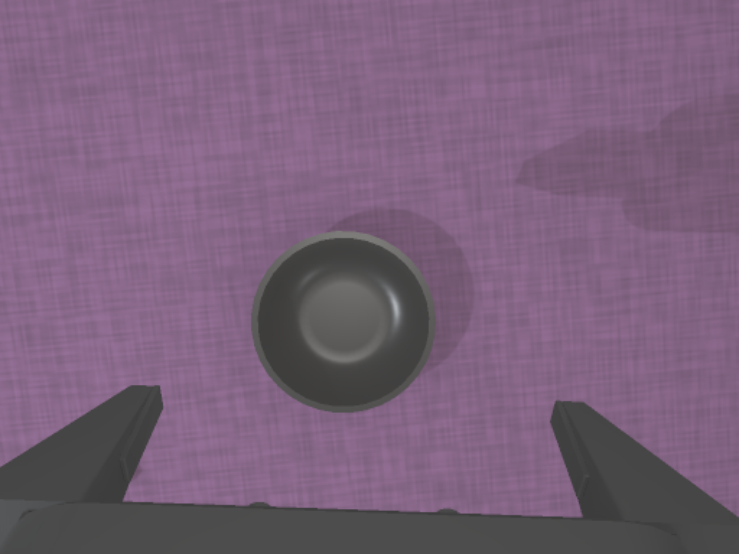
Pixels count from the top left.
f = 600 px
<question>What's the distance to pixel (292, 478) from the camera position in cm? A rough figure will do. Leave out the unit.</question>
<answer>30</answer>
<question>Give me the depth of the bowl seen at (342, 322). Measure in cm. A rough figure will do. Leave out the unit.</question>
<answer>28</answer>
<question>How far away from the viewer does pixel (286, 316) sit in cm? A rough figure will do. Leave out the unit.</question>
<answer>28</answer>
<question>Check: pixel (537, 230) nearer than 37 cm to camera? Answer yes or no.</question>
<answer>Yes.</answer>
